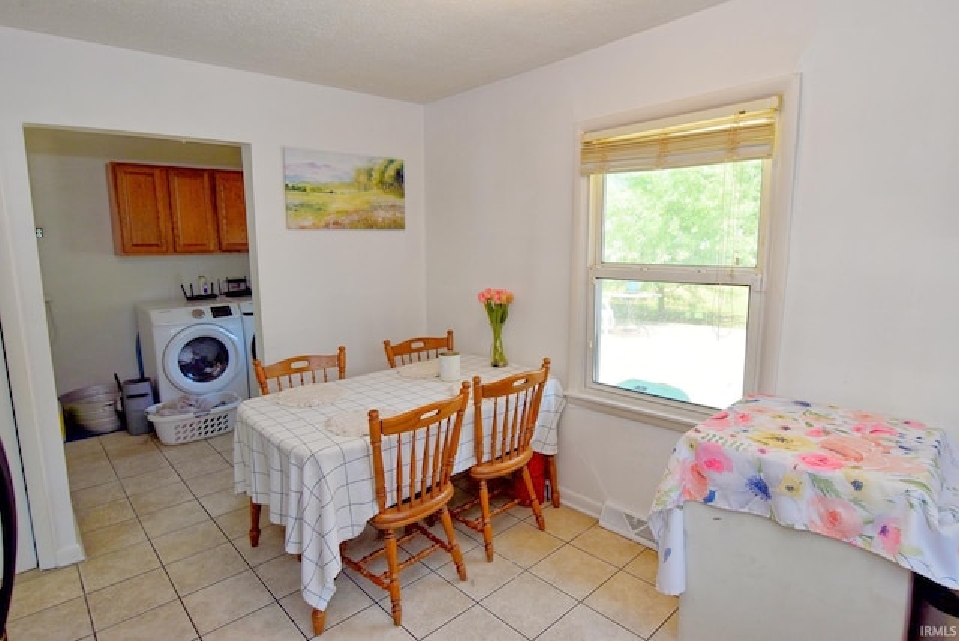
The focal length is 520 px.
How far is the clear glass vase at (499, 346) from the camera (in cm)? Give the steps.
Edges: (499, 323), (499, 367)
Real size ≈ 25.2 cm
Size in the image = 367 - 323 = 44 px
Depth = focal length × real size / size in the image = 520 × 25.2 / 44 = 297.8 cm
